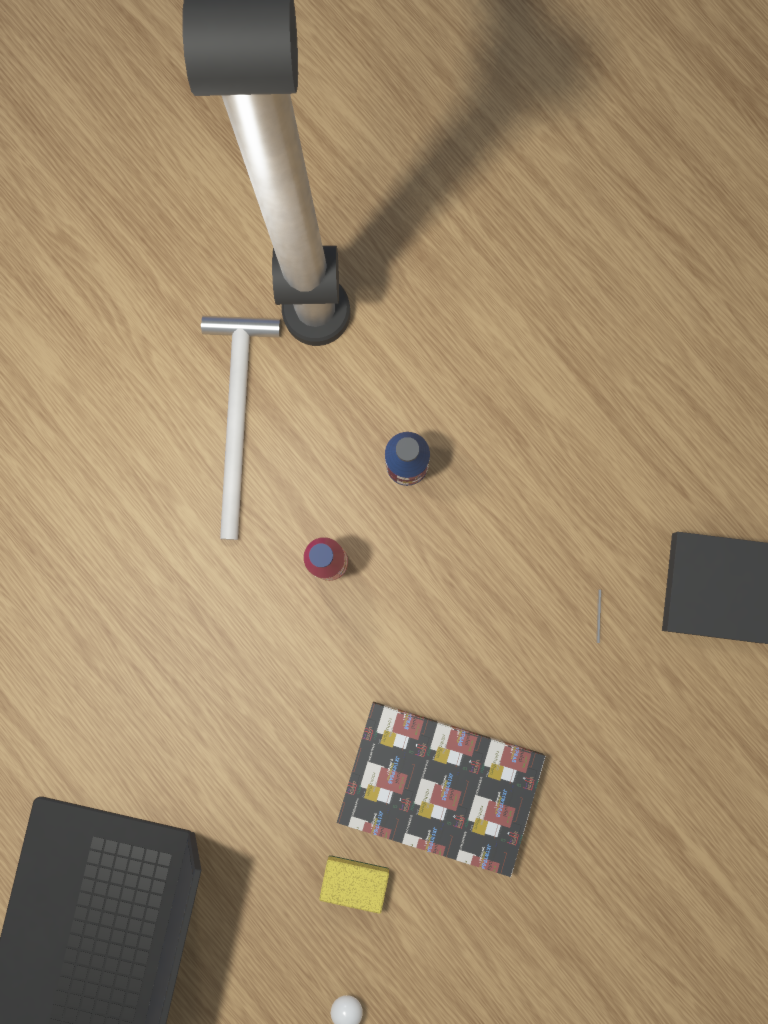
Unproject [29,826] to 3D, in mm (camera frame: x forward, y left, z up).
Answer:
(1630, 486, -431)

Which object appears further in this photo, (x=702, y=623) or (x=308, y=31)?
(x=308, y=31)

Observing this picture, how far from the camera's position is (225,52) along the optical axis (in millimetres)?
882

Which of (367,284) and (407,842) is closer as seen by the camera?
(407,842)

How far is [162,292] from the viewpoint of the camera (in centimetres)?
170.7

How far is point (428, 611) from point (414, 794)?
250 millimetres

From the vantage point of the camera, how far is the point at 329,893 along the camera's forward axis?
5.227ft

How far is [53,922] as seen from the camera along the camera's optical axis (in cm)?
161.8

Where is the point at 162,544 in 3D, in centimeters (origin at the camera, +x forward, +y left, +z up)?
(167.4, 31.2, -4.6)

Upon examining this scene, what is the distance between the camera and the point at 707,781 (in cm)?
163.2

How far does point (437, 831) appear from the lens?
1.600 meters

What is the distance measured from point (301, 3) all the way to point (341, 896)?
1.272m

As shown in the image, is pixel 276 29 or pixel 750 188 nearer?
pixel 276 29

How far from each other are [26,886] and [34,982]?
0.128m

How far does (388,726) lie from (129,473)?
50.9 cm

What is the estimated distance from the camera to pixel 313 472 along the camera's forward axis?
168.0 centimetres

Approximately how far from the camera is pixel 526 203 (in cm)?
171.0
